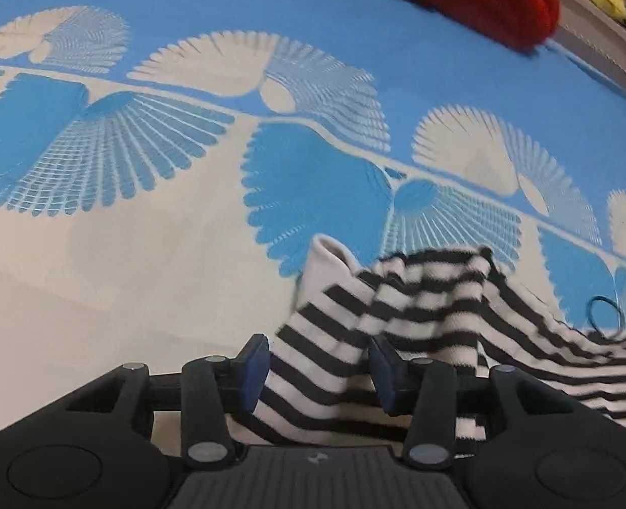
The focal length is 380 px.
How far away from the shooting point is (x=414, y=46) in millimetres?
456

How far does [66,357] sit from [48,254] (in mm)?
75

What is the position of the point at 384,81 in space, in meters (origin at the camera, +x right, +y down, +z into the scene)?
(0.080, -0.196, 0.389)

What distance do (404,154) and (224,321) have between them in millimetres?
223

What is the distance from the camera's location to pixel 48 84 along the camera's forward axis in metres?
0.28

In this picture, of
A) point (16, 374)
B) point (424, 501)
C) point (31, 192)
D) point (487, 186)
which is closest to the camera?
point (424, 501)

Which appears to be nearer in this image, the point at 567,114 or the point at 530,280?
the point at 530,280

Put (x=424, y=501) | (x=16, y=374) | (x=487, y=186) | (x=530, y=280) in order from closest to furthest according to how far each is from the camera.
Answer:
(x=424, y=501), (x=16, y=374), (x=530, y=280), (x=487, y=186)

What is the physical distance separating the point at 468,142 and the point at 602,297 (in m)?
0.23

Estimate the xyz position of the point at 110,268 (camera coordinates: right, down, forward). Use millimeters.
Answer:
(-133, 9, 222)

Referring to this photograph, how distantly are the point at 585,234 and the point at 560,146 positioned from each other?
0.15 meters

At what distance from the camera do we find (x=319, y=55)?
1.268ft

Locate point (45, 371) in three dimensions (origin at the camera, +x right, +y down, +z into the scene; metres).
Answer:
(-0.165, 0.072, 0.181)

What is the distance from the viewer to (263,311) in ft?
0.76

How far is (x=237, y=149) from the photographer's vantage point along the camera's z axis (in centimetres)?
29.0

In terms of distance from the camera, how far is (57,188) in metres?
0.24

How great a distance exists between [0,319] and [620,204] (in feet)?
2.33

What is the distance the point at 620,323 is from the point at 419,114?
326mm

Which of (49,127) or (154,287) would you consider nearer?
(154,287)

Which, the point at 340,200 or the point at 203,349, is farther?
the point at 340,200

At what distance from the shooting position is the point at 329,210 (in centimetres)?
28.2

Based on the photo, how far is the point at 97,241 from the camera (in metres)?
0.23

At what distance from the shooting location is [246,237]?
25.5cm
